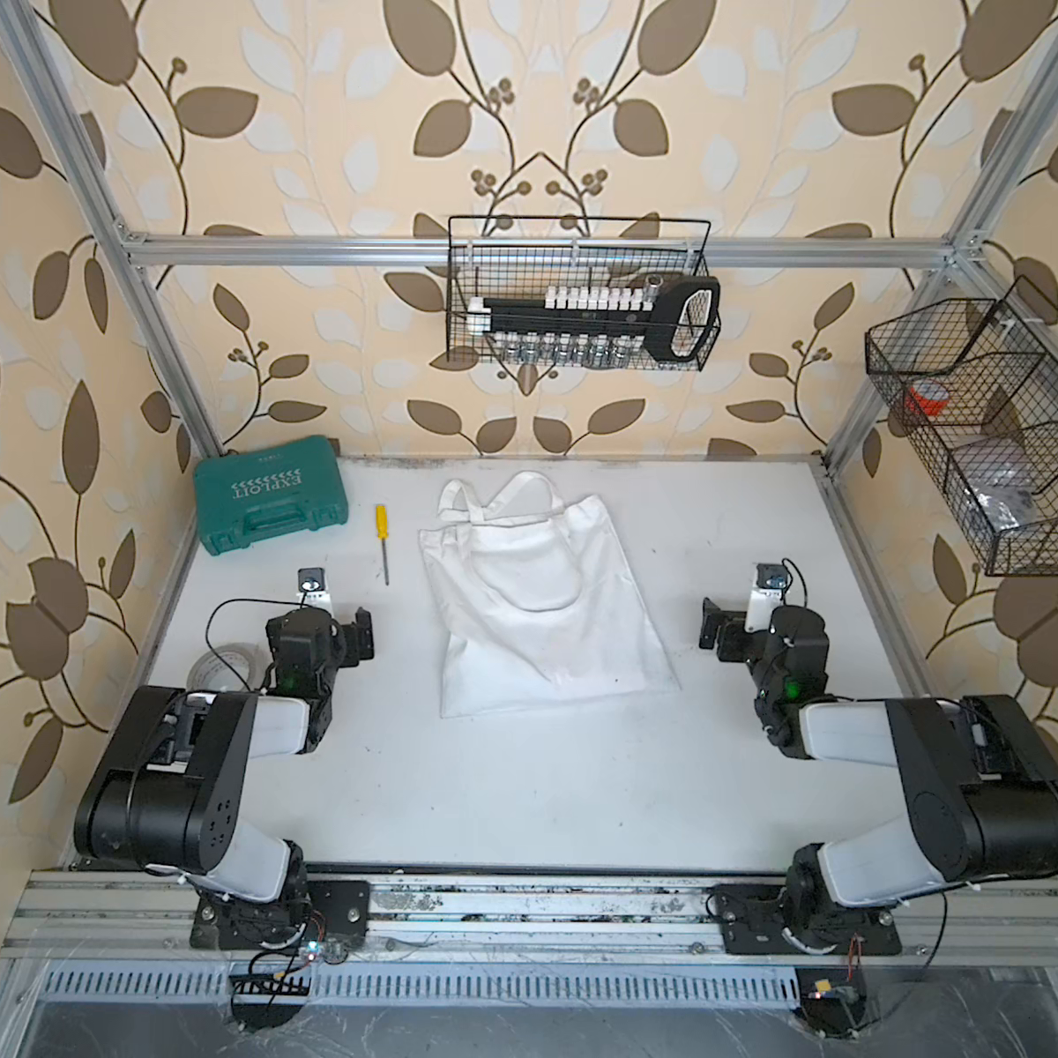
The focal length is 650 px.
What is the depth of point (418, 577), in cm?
106.2
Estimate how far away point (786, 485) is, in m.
1.195
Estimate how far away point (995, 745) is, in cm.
51.3
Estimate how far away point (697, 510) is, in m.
1.174
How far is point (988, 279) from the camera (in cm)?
87.5
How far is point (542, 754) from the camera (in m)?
0.889
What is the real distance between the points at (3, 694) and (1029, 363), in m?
1.259
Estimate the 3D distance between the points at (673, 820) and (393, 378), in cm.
80.1
